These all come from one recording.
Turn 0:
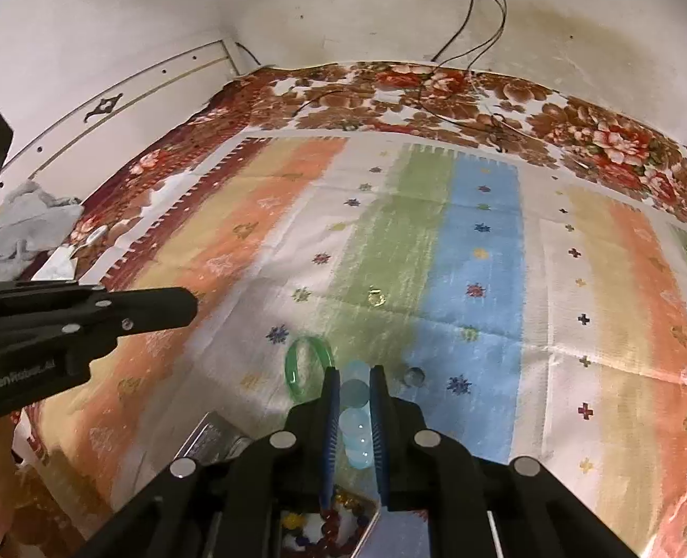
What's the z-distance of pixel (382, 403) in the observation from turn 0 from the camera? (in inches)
3.7 inches
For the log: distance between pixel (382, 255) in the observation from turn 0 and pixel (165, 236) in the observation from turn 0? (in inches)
14.2 inches
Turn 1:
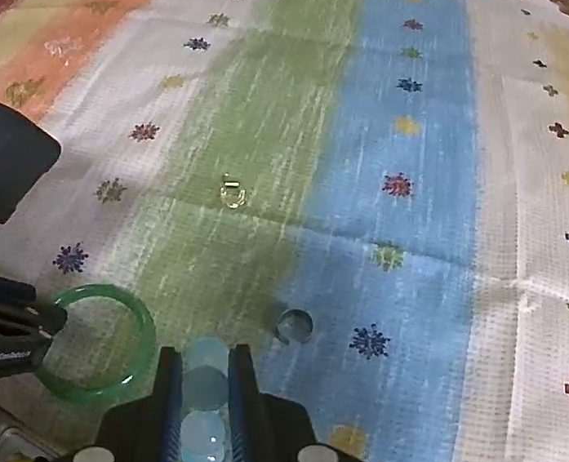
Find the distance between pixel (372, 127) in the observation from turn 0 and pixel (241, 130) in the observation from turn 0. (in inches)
13.5 inches
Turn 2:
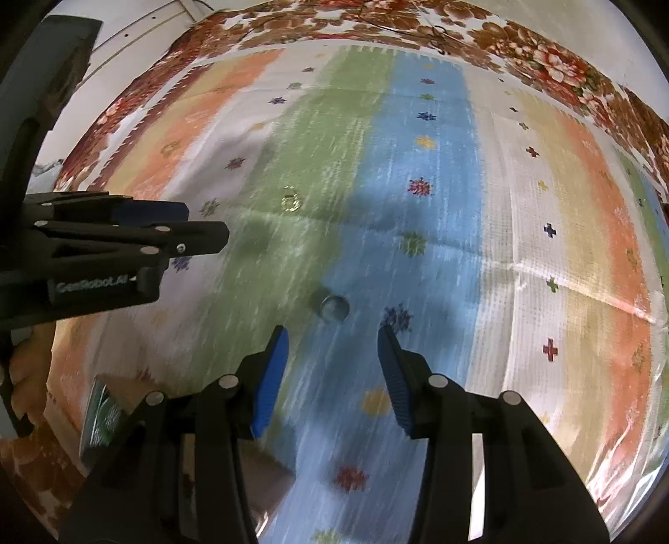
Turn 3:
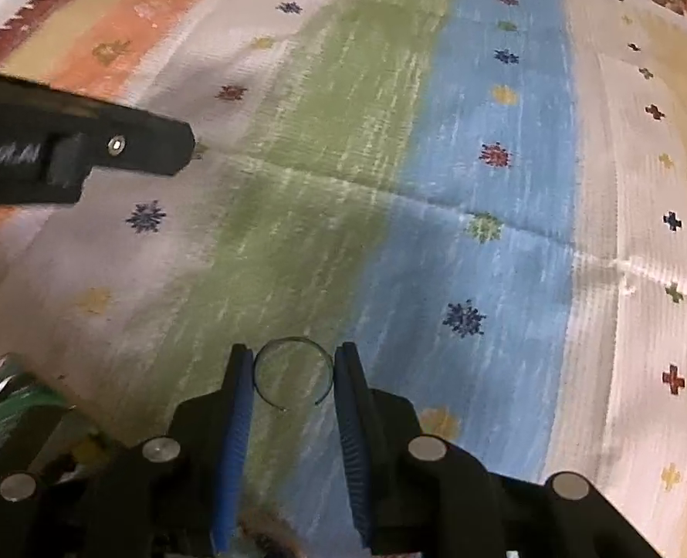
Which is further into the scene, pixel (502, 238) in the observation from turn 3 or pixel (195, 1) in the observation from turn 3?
pixel (195, 1) in the observation from turn 3
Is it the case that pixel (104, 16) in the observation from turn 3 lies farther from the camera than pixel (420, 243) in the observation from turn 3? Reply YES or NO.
YES
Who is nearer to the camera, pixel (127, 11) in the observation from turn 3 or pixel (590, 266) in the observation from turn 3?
pixel (590, 266) in the observation from turn 3
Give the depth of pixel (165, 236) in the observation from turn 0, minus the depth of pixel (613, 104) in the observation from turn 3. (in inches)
6.1 inches
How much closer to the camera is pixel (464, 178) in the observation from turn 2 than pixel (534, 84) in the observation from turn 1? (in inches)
8.8 inches
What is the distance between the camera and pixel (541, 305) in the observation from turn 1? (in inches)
11.6 inches
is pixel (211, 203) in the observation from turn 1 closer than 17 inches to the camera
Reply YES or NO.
YES
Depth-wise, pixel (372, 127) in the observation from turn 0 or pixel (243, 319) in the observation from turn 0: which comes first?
pixel (243, 319) in the observation from turn 0
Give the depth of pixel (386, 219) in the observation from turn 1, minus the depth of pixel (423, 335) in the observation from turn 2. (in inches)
6.3 inches
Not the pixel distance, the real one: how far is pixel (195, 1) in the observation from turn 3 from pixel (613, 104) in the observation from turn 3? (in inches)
15.2 inches
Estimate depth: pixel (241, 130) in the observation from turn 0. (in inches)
29.6 inches
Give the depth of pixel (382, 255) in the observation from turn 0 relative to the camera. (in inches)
15.6 inches
